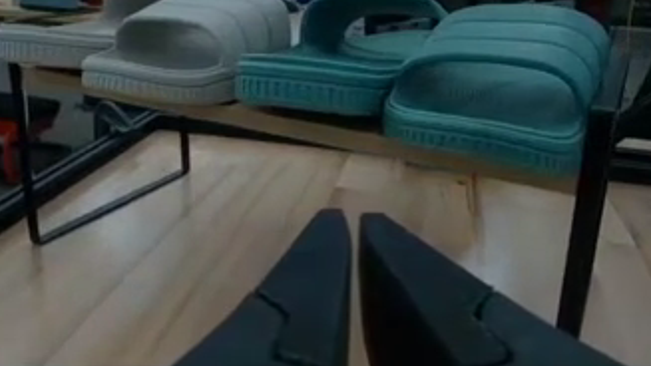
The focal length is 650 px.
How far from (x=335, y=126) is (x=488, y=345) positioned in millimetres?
299

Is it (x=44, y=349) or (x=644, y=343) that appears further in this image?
(x=644, y=343)

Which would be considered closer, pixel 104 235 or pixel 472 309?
pixel 472 309

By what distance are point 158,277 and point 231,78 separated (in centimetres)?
17.7

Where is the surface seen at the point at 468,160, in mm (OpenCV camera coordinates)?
(71, -12, 325)

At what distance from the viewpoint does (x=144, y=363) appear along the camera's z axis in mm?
387

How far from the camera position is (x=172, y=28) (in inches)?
14.93

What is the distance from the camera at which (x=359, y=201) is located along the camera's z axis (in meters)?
0.632

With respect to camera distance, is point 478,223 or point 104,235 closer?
point 104,235

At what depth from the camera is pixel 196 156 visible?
2.371 ft

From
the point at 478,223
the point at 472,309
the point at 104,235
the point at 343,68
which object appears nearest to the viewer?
the point at 472,309

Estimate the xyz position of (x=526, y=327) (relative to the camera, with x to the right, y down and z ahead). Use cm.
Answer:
(2.0, 1.5, 6.8)

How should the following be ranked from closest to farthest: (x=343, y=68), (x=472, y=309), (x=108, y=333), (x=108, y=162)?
(x=472, y=309) → (x=343, y=68) → (x=108, y=333) → (x=108, y=162)

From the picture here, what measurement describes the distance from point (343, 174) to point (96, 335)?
0.350 m

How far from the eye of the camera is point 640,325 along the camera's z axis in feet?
1.527

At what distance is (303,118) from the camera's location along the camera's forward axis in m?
0.370

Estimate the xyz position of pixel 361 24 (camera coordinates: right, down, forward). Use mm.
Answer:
(24, -108, 434)

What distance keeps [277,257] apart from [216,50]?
200 millimetres

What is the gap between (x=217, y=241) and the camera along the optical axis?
53.7 cm

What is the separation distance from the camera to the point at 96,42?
0.439m

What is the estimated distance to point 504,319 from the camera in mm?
70

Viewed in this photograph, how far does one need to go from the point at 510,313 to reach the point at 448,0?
52.3 centimetres

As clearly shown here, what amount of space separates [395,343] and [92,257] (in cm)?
45.5
